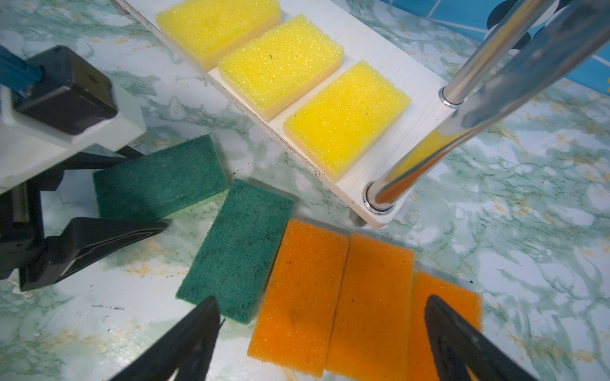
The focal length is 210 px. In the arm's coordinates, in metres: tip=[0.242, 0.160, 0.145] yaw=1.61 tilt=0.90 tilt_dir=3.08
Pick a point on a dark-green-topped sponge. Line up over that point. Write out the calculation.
Dark-green-topped sponge: at (227, 274)
Going straight down, the gripper lands at: (303, 296)
Offset right in the image ~ -0.070 m
Offset up in the image ~ 0.018 m
Image right, in the arm's axes = (cos(yaw), sin(yaw)) = (cos(1.61), sin(1.61)) = (-0.039, 0.999)
Image up, in the arm's axes = (-sin(yaw), cos(yaw)) = (-0.999, -0.039)
Move = offset right * image right + offset up * image up = -0.070 * (-0.039, 0.999) + 0.018 * (-0.999, -0.039) = (-0.015, -0.071) m
Target = tip + move = (0.242, 0.160) + (-0.015, -0.071) = (0.227, 0.089) m
Distance to move = sqrt((-0.015)**2 + (-0.071)**2) = 0.073 m
Lined up to begin with (within 0.02 m)? 0.073 >= 0.02, so no
